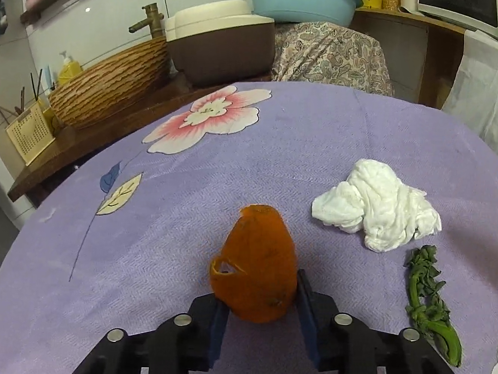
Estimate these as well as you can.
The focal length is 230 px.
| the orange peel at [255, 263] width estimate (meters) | 0.038 |
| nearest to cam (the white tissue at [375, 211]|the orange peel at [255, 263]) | orange peel |
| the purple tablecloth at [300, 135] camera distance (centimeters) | 19.0 |
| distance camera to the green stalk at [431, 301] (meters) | 0.104 |
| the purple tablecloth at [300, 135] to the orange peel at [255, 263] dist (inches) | 5.4 |
